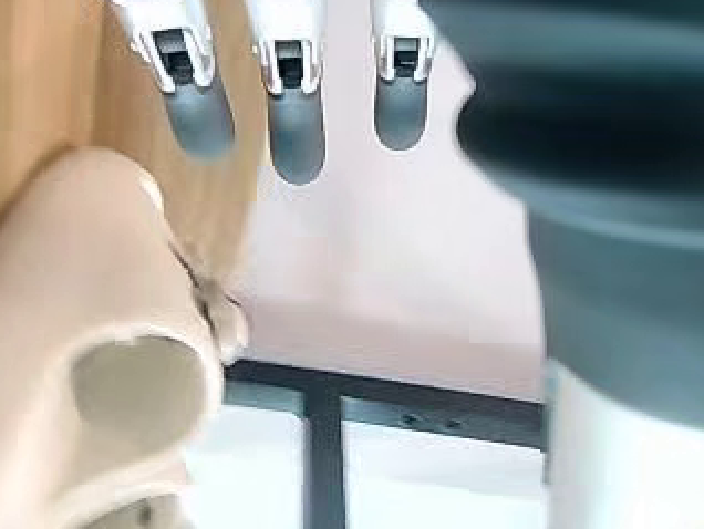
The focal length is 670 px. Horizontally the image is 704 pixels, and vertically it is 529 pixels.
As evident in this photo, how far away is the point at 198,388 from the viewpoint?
8.52 inches

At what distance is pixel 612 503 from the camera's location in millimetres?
70

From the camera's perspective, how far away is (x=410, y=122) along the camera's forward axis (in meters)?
0.17

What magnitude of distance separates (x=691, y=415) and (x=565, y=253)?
0.02 meters

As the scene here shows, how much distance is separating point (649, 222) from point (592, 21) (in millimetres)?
17

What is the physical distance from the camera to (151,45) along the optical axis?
4.88 inches

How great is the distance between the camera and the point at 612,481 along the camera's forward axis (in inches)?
2.71

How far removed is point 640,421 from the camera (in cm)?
6.4

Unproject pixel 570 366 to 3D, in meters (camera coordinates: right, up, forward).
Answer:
(0.022, -0.010, 0.068)

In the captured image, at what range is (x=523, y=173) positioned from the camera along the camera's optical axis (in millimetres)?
60

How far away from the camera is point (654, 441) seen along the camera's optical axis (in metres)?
0.06

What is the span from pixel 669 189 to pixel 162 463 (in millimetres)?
207

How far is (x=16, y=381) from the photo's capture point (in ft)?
0.47

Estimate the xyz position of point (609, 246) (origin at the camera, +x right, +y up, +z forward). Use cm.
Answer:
(2.3, 0.2, 6.0)

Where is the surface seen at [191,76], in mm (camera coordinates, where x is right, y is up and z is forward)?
(-33, 39, 137)
